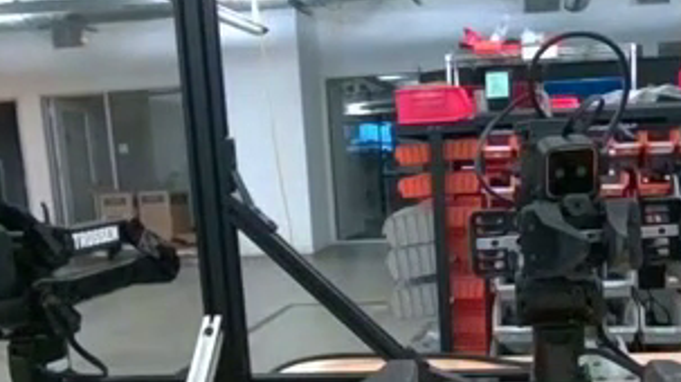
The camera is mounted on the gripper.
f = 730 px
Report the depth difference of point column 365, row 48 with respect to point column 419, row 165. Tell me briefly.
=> That's about 2.86 meters.
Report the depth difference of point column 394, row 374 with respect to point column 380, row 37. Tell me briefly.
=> That's about -5.60 meters.
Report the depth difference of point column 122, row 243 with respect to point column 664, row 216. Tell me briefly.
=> That's about 0.35 meters.
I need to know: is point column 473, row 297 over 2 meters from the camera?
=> yes
